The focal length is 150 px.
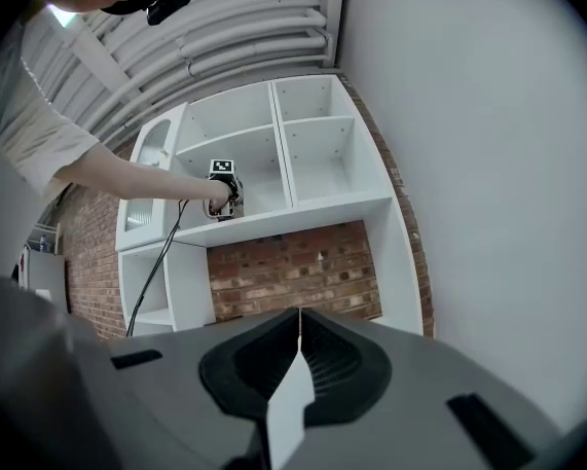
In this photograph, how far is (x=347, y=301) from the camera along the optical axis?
63.3 cm

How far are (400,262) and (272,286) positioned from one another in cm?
50.5

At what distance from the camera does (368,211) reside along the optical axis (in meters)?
0.506

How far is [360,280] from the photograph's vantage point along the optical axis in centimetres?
64.7

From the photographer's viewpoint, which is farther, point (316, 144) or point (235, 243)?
point (235, 243)

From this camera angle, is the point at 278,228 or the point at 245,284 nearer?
the point at 278,228

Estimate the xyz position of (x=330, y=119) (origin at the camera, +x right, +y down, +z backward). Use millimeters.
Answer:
(125, -395, -450)

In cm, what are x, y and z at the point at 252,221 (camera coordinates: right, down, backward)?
(-11.0, -3.6, -40.7)

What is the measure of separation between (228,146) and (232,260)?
0.481 meters

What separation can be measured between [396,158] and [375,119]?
31.9 centimetres

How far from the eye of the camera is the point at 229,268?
0.682 m

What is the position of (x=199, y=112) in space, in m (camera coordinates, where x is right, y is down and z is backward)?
(-0.456, -0.587, -0.567)

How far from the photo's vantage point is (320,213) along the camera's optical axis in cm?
44.3

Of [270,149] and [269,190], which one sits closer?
[270,149]

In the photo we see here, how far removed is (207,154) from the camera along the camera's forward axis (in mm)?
508

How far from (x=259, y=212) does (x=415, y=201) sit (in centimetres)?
77.0

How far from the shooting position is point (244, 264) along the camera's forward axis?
68.3cm

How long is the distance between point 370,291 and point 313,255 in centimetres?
31.2

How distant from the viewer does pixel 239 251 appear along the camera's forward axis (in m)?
0.693

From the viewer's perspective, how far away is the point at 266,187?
67.2 cm

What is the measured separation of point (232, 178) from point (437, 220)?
836 millimetres
